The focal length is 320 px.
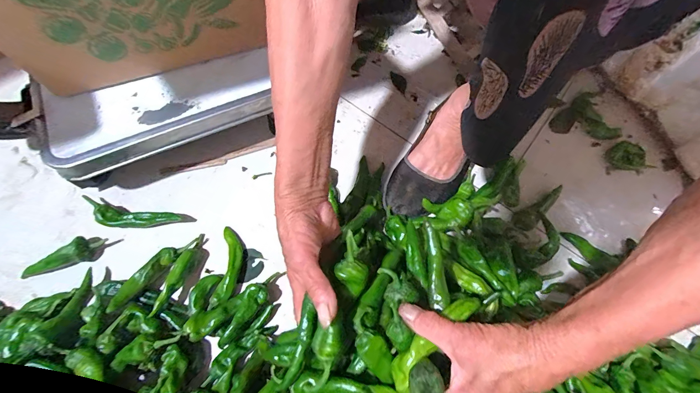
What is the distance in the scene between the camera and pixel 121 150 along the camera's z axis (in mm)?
403

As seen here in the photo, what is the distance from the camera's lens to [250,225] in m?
0.46

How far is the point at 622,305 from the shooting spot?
0.22 metres

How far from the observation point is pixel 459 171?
46.2 centimetres

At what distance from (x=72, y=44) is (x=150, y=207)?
215 millimetres

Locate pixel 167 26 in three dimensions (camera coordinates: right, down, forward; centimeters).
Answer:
(-22.2, -20.8, 39.2)

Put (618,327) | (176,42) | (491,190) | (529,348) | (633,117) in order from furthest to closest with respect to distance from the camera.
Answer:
(633,117), (491,190), (176,42), (529,348), (618,327)

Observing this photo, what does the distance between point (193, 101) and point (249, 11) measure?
137 millimetres

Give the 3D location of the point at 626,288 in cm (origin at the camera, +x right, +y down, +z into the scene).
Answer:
(19.1, 6.4, 22.3)

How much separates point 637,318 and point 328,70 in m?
0.30

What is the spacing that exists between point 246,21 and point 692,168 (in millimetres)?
681

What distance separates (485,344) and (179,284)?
35.8 centimetres

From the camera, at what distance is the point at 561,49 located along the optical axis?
0.21 metres

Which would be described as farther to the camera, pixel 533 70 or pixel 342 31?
pixel 342 31

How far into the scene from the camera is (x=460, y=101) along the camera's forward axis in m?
0.43

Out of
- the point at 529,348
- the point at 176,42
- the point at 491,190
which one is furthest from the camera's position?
the point at 491,190

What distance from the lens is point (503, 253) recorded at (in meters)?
0.39

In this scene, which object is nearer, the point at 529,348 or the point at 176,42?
the point at 529,348

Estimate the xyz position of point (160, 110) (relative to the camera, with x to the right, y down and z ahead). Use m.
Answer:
(-0.249, -0.114, 0.422)

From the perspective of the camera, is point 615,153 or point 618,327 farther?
point 615,153

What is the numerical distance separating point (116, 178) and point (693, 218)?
0.64 m

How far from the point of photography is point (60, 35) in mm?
362

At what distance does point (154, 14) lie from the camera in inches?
14.75
